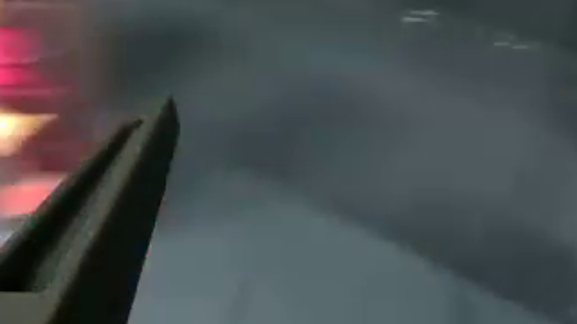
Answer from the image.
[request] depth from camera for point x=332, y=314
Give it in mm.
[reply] Roughly 298 millimeters
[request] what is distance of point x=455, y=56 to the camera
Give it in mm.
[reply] Roughly 393 millimeters
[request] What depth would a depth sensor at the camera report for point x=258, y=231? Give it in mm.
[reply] Roughly 339 millimeters
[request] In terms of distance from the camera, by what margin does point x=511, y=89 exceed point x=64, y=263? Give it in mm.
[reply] Roughly 293 millimeters
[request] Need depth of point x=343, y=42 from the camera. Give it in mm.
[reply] Roughly 451 millimeters
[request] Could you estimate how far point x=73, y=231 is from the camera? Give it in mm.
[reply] Roughly 93 millimeters
